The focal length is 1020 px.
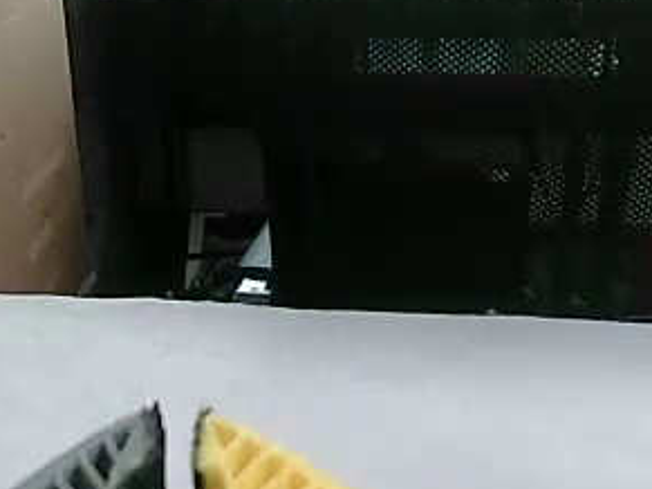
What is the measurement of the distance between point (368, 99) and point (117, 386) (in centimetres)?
31.5

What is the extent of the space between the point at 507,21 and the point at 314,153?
0.487 ft

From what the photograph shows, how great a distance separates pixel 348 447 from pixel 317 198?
0.329 m

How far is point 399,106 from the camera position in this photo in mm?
666

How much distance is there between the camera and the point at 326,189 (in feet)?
2.276

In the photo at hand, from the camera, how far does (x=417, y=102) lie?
26.16 inches

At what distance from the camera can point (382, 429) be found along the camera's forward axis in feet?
1.303

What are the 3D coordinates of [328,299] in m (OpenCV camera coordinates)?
(0.001, 0.040, 0.735)

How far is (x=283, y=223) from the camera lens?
27.80 inches

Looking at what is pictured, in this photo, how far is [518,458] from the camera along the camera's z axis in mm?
389

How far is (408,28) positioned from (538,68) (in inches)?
3.39

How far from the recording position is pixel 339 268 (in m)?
0.723

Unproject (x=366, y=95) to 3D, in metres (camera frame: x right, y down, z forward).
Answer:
(0.026, -0.097, 0.663)

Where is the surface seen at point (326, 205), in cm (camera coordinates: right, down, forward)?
(0.0, -2.7, 69.9)

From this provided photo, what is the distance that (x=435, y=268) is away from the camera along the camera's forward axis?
28.39 inches

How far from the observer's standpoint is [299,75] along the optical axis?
656mm
